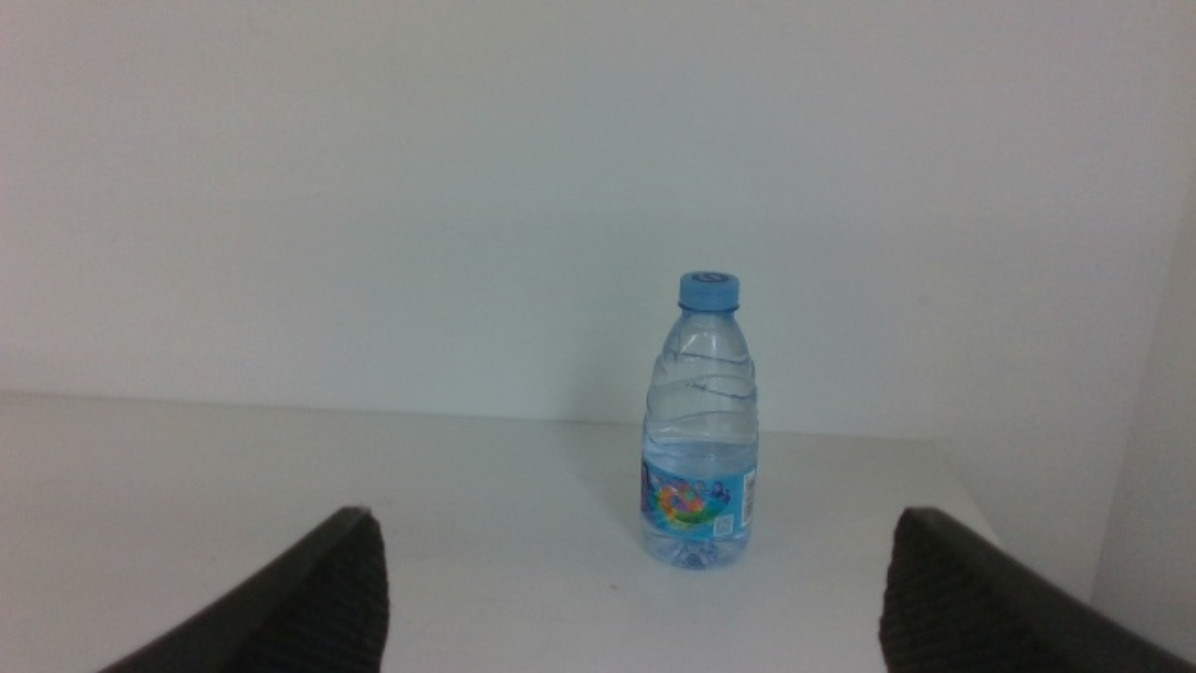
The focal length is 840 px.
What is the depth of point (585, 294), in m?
0.648
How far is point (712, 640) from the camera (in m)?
0.430
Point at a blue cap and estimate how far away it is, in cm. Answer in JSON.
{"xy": [707, 290], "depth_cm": 43.8}
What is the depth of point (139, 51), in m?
0.617
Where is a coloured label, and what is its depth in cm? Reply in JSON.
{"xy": [697, 503], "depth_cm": 46.5}
